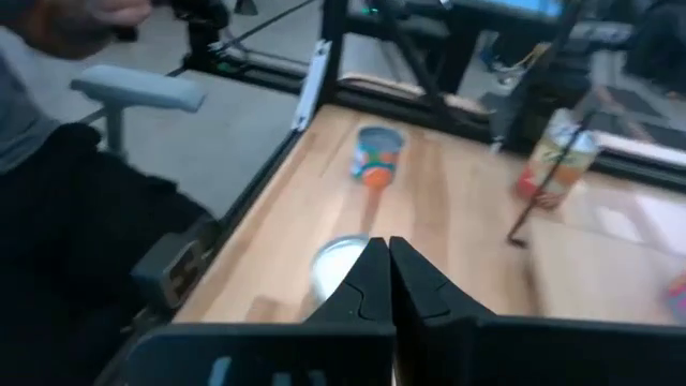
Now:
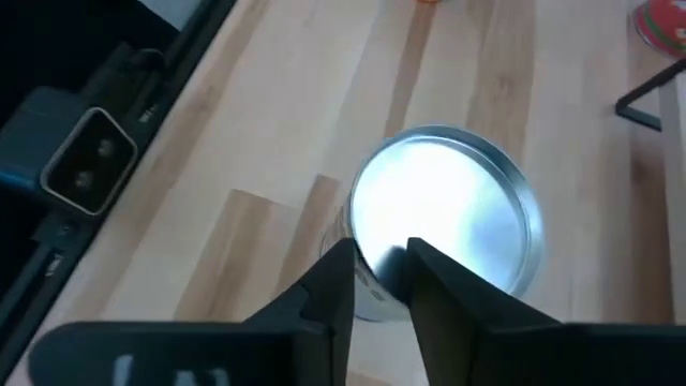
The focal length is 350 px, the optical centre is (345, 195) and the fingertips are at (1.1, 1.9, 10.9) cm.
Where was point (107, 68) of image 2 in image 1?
[198, 222]
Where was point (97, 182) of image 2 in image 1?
[181, 285]
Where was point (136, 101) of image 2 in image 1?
[202, 246]
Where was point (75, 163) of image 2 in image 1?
[177, 270]
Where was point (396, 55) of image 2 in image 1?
[359, 215]
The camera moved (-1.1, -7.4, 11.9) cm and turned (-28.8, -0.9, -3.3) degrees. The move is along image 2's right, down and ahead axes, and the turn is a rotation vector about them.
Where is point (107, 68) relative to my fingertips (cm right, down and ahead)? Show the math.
In image 1: (198, 222)
Lens distortion: small
With the camera's turn undone = (198, 222) rotated by (28.8, 0.9, 3.3) degrees = (194, 27)
Disparity in x = 194 − 107 = 87 px
Pixels from centre = 194 − 345 = -151 px
Depth = (focal length × move right − pixels from centre × move ahead) ÷ disparity = (350 × (-1.1) − (-151) × 11.9) ÷ 87 = (-385 − (-1796.9)) ÷ 87 = 1411.9 ÷ 87 = 16.2 cm
Right of the camera = (x − centre x) × depth ÷ focal length = (107 − 345) × 16.2 ÷ 350 = -11.0 cm
Down from the camera = (y − centre y) × depth ÷ focal length = (68 − 195) × 16.2 ÷ 350 = -5.9 cm
Offset = (right, down, depth) − fingertips = (-11.0, -5.9, 16.2) − (1.1, 1.9, 10.9) = (-12.1, -7.8, 5.3) cm
Between the fingers? no
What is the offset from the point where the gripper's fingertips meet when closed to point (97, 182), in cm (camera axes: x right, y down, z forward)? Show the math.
In image 1: (181, 285)
Lens distortion: small
With the camera's turn undone = (181, 285) rotated by (28.8, 0.9, 3.3) degrees = (187, 96)
Disparity in x = 187 − 97 = 90 px
Pixels from centre = 187 − 345 = -158 px
Depth = (focal length × move right − pixels from centre × move ahead) ÷ disparity = (350 × (-1.1) − (-158) × 11.9) ÷ 90 = (-385 − (-1880.2)) ÷ 90 = 1495.2 ÷ 90 = 16.6 cm
Right of the camera ≈ -11.9 cm
Down from the camera ≈ -0.6 cm
Offset = (right, down, depth) − fingertips = (-11.9, -0.6, 16.6) − (1.1, 1.9, 10.9) = (-13.0, -2.5, 5.7) cm
Between the fingers? no
